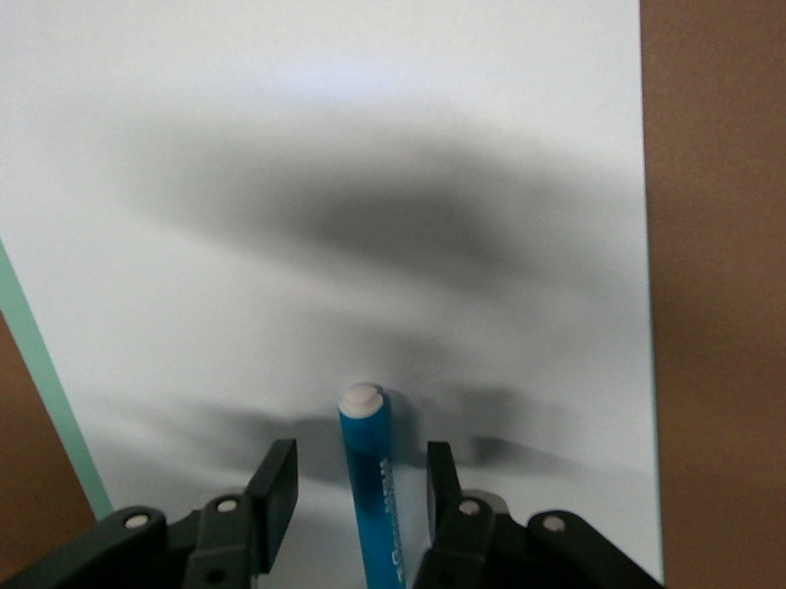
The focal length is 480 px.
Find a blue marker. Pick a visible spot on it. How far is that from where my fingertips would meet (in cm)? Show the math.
Where the fingertips would meet: pixel (364, 469), depth ≈ 16.4 cm
Blue marker: pixel (367, 473), depth ≈ 15.8 cm
Forward = object depth − fingertip depth = 15.8 − 16.4 = -0.6 cm
Right of the fingertips ≈ 0.1 cm
Down from the fingertips ≈ -0.1 cm
Distance = √(forward² + right² + down²) = √((-0.6)² + 0.1² + (-0.1)²) = 0.6 cm
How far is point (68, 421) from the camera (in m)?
0.181
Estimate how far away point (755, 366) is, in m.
0.158
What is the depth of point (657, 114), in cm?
13.7
